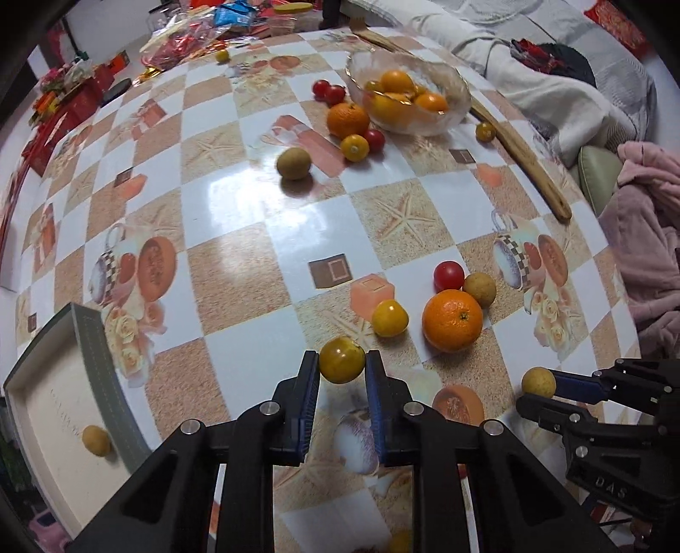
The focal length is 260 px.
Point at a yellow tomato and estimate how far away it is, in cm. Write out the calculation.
Location: (341, 360)
Endpoints: (342, 336), (342, 384)
Size in the image = 384 - 336 = 48 px
True size: about 2.2 cm
Distance from the camera = focal length * true size / size in the image = 260 * 2.2 / 48 = 11.9 cm
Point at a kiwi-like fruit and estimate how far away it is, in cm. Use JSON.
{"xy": [293, 163], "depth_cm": 17.1}
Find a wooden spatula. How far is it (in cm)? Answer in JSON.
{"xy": [523, 162], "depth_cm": 21.3}
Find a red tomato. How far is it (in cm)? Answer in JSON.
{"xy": [449, 275], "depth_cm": 16.1}
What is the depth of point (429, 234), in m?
0.187
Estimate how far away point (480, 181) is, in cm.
20.8
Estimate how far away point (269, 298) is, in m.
0.165
